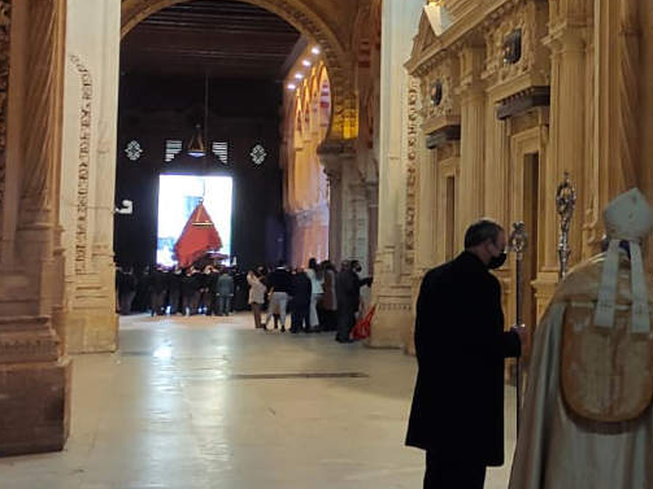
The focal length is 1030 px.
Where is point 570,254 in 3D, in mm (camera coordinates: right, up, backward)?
(2559, -107, -10612)

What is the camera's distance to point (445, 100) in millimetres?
16504

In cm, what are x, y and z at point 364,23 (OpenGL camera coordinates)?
(96, 553, -2594)

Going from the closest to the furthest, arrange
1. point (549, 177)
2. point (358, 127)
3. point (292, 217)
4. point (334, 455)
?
point (334, 455) → point (549, 177) → point (358, 127) → point (292, 217)

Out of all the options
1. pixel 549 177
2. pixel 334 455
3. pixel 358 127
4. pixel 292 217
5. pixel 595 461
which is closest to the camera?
pixel 595 461

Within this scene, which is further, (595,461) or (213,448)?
(213,448)

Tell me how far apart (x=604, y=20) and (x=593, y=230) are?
2.07m

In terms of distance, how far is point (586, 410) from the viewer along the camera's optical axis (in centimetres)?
413

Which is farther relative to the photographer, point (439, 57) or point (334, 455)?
point (439, 57)

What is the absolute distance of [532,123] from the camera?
42.5ft

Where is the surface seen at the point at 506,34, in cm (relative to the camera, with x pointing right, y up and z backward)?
(241, 282, -1365)

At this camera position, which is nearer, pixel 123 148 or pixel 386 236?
pixel 386 236

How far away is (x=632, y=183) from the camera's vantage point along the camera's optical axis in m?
9.30

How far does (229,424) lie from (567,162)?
15.9ft

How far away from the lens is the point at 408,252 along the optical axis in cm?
1870

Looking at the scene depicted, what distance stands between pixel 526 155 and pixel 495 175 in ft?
3.41

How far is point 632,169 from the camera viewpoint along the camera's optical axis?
927cm

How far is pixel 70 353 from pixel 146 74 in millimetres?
26869

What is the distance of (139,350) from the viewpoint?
679 inches

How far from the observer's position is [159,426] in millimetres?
8947

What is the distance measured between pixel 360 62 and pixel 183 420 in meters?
17.9

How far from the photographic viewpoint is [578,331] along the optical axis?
4193 mm

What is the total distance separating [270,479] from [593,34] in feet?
21.3
